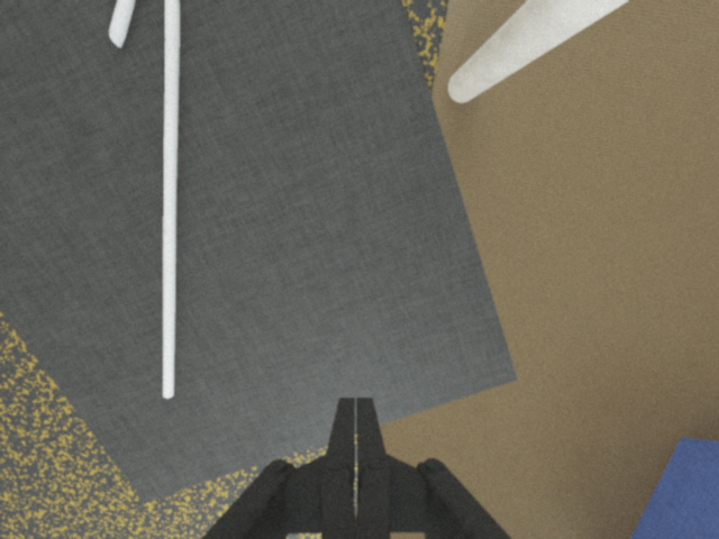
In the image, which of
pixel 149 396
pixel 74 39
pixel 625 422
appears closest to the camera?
pixel 74 39

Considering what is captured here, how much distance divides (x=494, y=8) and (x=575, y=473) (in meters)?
1.798

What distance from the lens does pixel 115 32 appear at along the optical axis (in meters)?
0.180

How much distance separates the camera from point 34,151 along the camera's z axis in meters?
0.203

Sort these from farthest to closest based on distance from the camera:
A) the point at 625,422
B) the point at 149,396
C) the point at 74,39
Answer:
the point at 625,422
the point at 149,396
the point at 74,39

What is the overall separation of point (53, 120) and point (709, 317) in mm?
1843

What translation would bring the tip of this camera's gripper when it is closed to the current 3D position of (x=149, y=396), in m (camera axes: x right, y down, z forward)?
(-0.154, 0.035, 0.111)

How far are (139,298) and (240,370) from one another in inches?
3.31

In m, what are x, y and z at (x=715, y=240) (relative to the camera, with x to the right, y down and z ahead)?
(1.238, -0.100, 1.180)

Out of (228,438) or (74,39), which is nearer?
(74,39)

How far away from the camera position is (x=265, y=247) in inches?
8.65

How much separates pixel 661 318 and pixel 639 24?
98.9 cm

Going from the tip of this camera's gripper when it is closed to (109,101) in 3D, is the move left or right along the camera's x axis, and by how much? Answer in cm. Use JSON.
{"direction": "left", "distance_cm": 14.2}

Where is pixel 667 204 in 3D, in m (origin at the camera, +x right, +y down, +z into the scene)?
(1.041, -0.218, 1.144)

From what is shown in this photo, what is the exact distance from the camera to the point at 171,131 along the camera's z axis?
19.4 centimetres

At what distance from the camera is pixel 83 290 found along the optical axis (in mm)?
228

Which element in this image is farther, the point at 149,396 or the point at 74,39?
the point at 149,396

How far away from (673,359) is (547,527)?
93.9cm

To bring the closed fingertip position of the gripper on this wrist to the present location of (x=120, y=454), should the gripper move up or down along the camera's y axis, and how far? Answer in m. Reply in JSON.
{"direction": "down", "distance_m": 0.086}

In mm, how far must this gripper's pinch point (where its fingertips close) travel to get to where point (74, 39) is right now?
246

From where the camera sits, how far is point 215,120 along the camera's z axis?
0.198 metres

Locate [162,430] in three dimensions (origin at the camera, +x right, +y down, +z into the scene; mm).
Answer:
(-151, 124, 260)

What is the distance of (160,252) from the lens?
0.220 meters

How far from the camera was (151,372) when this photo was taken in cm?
24.6

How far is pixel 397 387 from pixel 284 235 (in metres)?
0.137

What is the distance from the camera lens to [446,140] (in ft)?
3.561
